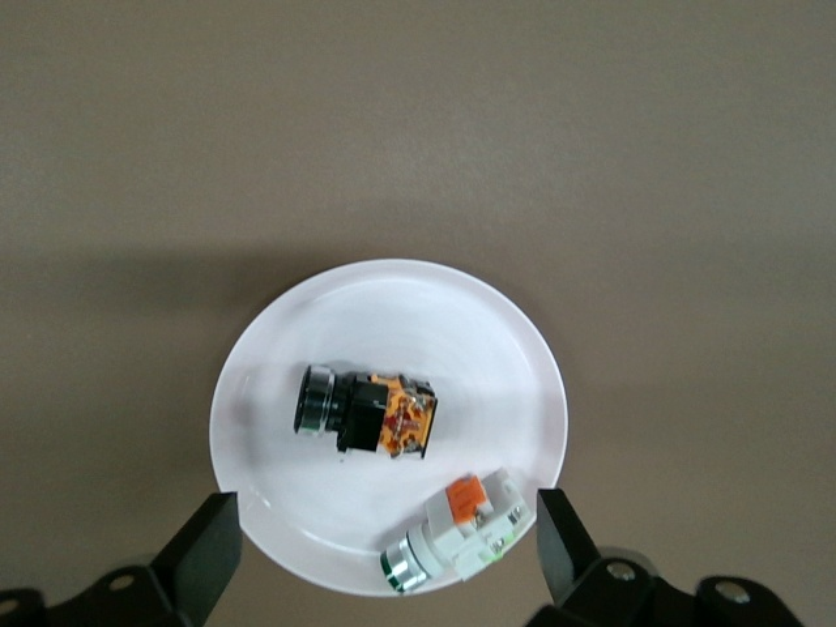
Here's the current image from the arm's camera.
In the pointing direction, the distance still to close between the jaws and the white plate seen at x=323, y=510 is 0.110m.
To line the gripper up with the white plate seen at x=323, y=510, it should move 0.042m to the left and 0.062m down.
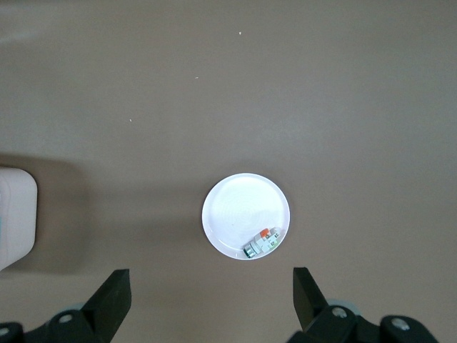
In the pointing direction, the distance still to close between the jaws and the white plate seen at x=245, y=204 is 0.423m.
